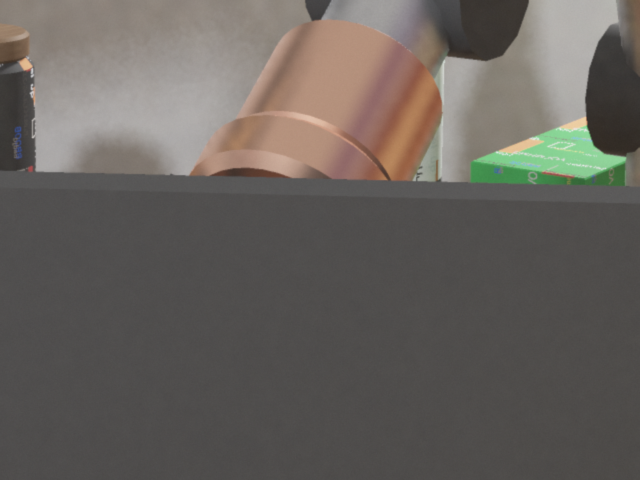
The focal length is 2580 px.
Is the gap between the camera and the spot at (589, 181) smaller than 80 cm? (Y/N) N
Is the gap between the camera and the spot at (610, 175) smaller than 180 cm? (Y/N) Y
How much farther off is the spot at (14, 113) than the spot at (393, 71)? by 50 cm
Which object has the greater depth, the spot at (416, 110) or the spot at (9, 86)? Probably the spot at (9, 86).
